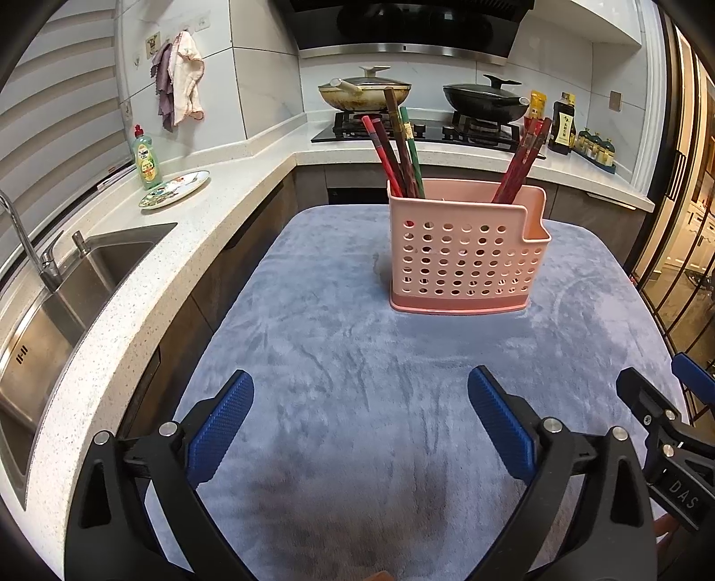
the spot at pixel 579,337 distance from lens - 265 millimetres.
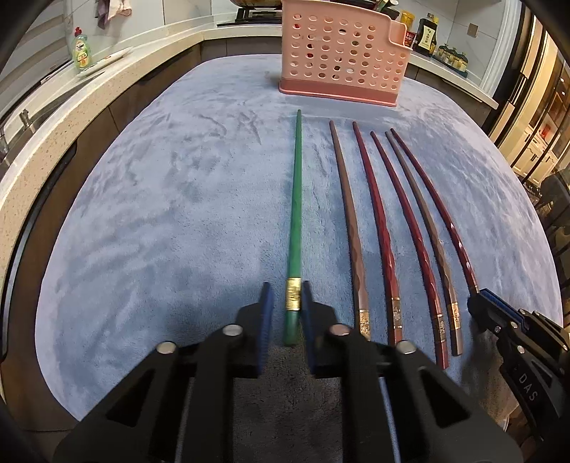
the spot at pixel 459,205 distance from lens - 170 millimetres.
